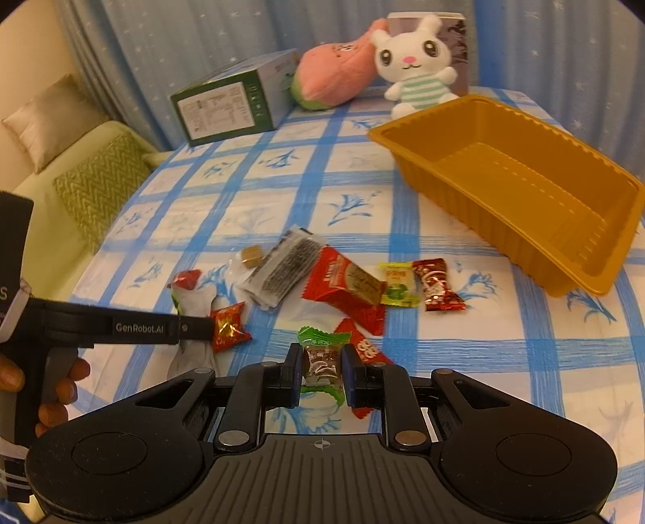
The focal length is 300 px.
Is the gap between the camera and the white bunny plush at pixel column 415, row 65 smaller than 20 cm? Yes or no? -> no
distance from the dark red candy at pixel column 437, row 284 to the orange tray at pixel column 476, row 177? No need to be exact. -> 18 cm
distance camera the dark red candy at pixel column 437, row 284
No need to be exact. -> 22 cm
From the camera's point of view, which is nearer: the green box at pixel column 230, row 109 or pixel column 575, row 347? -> pixel column 575, row 347
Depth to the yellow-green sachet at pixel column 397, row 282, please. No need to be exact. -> 23 cm
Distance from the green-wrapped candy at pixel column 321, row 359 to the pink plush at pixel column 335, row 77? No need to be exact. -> 50 cm
